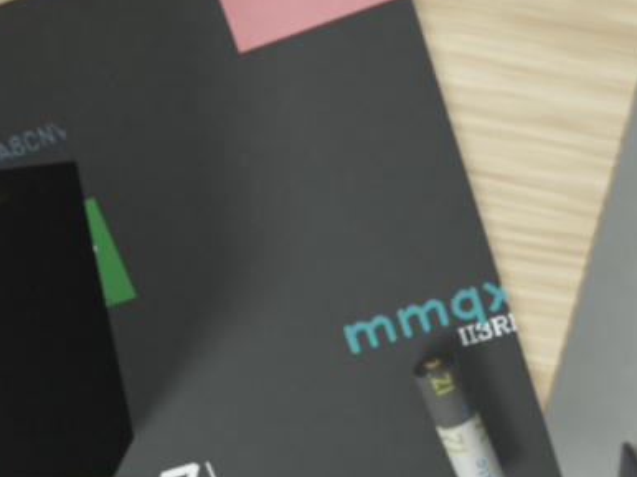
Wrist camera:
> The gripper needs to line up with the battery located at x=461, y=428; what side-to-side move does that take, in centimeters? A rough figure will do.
right by 5 cm
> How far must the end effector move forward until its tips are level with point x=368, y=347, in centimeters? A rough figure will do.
14 cm
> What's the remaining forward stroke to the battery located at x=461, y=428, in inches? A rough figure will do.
5 in
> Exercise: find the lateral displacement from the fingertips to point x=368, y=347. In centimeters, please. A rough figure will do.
right by 2 cm
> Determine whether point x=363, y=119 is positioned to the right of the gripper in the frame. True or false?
true
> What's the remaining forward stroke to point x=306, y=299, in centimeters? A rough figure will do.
14 cm
